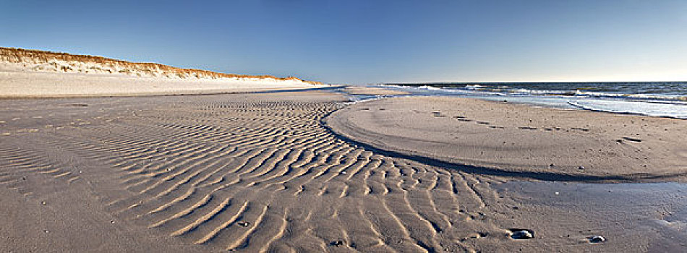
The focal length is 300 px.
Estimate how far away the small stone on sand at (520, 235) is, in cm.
243.8
